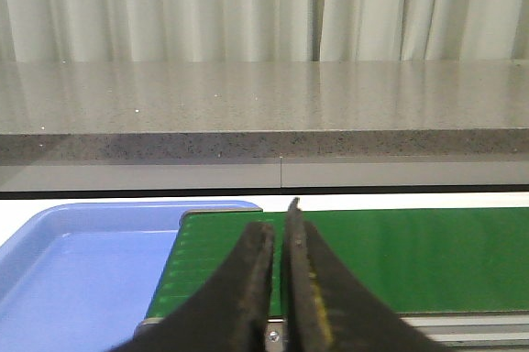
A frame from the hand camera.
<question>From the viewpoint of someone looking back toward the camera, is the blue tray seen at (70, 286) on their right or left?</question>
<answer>right</answer>
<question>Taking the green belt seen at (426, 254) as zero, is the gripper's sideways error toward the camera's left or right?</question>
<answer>left</answer>
